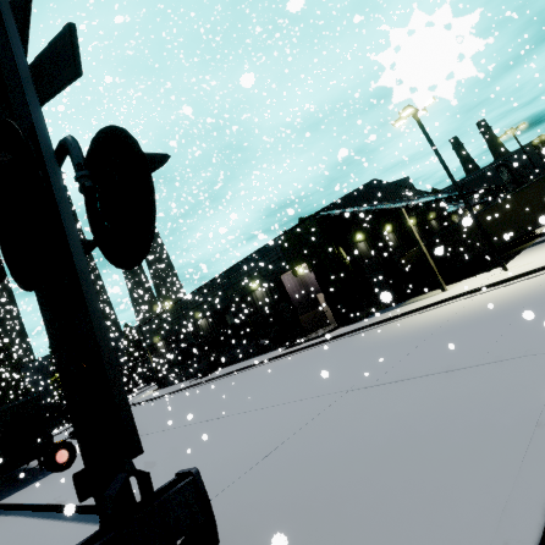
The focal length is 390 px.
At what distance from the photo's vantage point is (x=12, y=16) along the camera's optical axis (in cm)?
196

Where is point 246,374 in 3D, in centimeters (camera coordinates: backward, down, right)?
(-2742, 681, -191)

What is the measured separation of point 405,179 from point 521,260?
22.5m

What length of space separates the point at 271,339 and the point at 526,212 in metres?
20.2

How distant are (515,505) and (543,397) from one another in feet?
8.18

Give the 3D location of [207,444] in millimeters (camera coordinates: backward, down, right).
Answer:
(-11639, 4844, -1922)

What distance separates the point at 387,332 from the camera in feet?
63.2

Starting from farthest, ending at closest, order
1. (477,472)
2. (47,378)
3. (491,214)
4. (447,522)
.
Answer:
1. (47,378)
2. (491,214)
3. (477,472)
4. (447,522)

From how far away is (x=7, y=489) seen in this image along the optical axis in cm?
1973

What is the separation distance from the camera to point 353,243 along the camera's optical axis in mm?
30136

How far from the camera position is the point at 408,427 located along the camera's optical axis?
7.00 meters

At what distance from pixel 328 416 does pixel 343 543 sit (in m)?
4.83

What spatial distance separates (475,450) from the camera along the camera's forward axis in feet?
17.8

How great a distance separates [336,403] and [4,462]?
53.7 feet

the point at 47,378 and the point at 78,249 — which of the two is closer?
the point at 78,249

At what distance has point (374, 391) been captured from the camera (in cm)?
982

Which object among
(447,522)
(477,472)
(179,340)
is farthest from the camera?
(179,340)

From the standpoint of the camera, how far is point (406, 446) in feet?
20.8

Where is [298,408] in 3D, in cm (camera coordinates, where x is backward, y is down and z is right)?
(-1121, 366, 66)

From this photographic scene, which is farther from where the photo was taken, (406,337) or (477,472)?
(406,337)

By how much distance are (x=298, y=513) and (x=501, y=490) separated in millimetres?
2558

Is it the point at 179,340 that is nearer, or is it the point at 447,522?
the point at 447,522

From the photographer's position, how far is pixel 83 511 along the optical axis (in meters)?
10.9
